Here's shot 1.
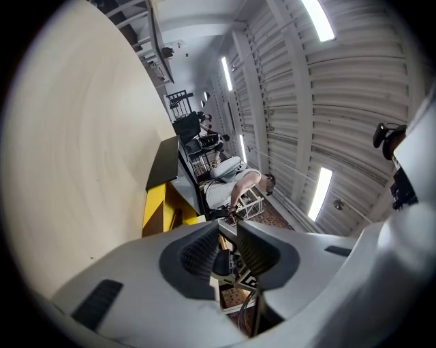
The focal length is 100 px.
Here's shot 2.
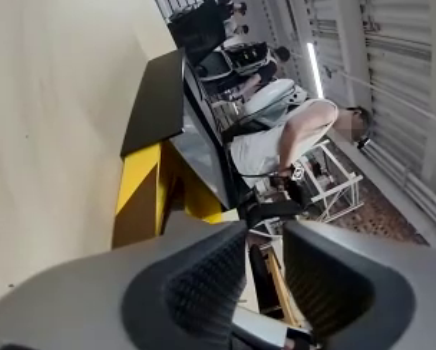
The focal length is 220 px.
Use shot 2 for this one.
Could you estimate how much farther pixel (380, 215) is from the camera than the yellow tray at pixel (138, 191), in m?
Approximately 2.56m.
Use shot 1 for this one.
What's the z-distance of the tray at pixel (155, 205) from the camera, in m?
Roughly 0.17m.
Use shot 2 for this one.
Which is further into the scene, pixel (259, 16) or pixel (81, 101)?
Probably pixel (259, 16).
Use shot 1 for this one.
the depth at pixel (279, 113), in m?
Roughly 2.17m from the viewpoint.
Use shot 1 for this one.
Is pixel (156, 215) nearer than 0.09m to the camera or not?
no
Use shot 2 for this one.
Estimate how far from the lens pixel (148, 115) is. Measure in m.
Around 0.27m.
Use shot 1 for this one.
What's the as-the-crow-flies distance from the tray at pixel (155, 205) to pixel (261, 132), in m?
That's roughly 3.24m.
